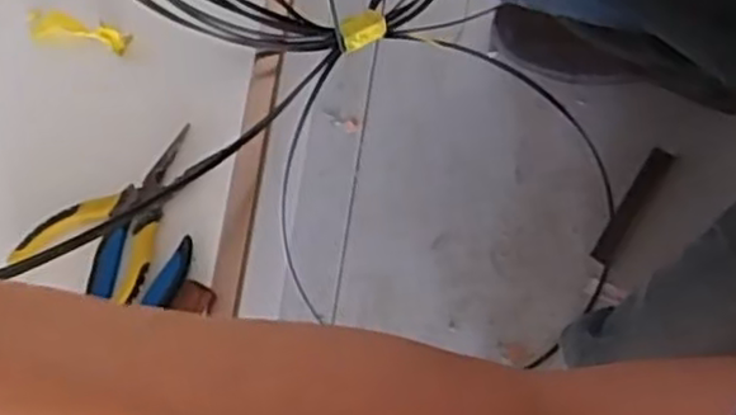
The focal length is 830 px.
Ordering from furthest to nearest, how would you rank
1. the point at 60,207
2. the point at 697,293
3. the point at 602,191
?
the point at 602,191 → the point at 60,207 → the point at 697,293

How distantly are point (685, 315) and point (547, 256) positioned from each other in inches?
15.42

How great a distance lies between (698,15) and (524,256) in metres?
0.313

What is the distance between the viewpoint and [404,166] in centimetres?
79.2

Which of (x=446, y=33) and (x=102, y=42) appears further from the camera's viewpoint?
(x=446, y=33)

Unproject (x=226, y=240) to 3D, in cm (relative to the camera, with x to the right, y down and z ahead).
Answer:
(-10.0, 2.3, 58.5)

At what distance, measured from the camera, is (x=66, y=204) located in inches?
22.99

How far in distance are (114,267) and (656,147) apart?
1.610ft

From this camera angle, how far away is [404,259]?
767 mm

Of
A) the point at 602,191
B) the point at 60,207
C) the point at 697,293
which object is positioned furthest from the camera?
the point at 602,191

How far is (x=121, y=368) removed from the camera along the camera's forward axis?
9.83 inches

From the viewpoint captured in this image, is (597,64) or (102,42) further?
(597,64)

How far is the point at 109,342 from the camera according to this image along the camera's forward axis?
0.255 metres

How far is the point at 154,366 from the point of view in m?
0.255

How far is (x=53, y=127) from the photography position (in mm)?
599

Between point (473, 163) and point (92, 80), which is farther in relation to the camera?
point (473, 163)

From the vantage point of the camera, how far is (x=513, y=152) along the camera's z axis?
785mm

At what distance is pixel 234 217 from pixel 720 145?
448 mm

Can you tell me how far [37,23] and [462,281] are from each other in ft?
1.367

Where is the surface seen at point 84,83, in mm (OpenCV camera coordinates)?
(-211, -92, 614)

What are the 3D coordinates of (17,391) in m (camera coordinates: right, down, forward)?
(-0.098, 0.052, 0.233)

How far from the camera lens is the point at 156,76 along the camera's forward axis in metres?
0.624

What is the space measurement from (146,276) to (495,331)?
327 mm
